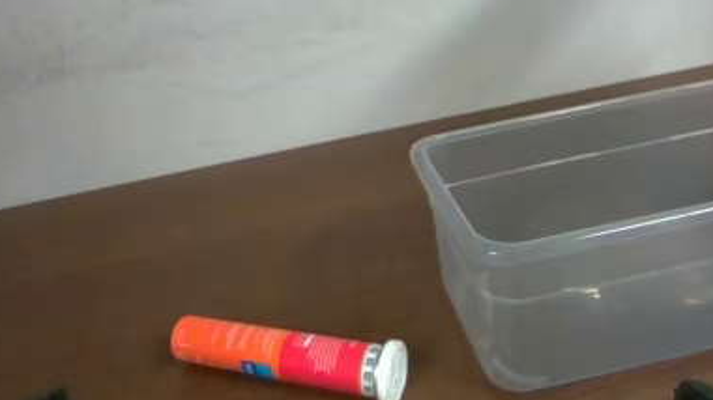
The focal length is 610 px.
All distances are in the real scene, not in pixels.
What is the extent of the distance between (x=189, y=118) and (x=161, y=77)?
0.048 metres

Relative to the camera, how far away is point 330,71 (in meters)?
0.619

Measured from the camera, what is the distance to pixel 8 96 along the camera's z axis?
1.894ft

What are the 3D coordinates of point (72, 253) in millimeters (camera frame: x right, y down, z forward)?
(-239, 45, 518)

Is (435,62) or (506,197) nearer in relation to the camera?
(506,197)

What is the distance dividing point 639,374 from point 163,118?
1.591 ft

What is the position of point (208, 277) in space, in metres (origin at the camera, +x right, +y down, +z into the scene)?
(-0.109, 0.058, 0.454)

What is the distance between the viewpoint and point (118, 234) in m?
0.536

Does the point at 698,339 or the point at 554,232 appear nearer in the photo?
the point at 698,339

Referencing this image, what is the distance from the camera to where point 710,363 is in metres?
0.309

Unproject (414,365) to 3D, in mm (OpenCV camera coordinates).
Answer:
(33, 94, 343)

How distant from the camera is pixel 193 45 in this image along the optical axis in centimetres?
58.5

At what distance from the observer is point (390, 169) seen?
1.861ft

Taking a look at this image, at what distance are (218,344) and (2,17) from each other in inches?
15.46

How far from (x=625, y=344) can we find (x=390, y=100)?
401mm

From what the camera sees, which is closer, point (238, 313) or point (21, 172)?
point (238, 313)

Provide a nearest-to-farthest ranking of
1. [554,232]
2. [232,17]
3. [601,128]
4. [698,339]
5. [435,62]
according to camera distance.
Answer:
[698,339] < [601,128] < [554,232] < [232,17] < [435,62]

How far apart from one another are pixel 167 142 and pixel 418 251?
31.4cm

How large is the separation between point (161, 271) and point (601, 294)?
328 millimetres

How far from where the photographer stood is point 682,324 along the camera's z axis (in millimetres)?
298

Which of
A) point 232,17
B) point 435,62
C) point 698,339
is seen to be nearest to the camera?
point 698,339

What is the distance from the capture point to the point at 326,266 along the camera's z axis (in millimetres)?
443

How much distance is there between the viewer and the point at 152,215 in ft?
1.833
